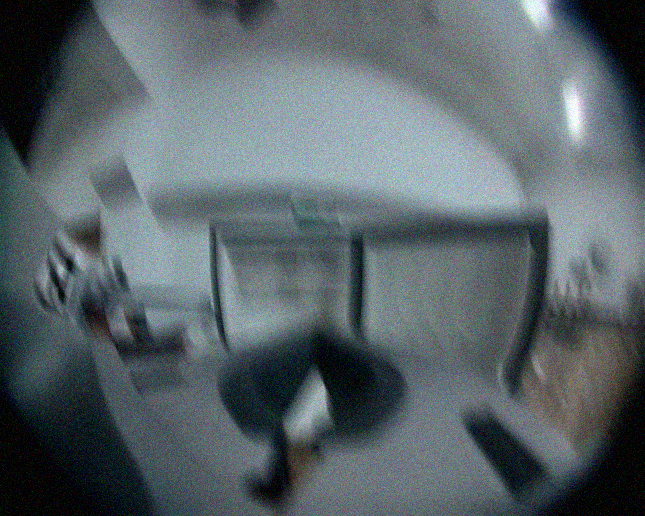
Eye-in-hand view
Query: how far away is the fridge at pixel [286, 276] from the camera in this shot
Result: about 18.6 in
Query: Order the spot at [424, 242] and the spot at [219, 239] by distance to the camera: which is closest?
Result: the spot at [424, 242]
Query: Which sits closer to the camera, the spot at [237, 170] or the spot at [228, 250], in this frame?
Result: the spot at [228, 250]
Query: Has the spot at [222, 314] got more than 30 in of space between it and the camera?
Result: no
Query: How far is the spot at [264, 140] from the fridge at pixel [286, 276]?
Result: about 26.2 in
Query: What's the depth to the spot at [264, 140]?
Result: about 24.2 in
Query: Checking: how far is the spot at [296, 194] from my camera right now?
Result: about 29.0 in
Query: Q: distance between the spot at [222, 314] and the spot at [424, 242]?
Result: about 21.1 in
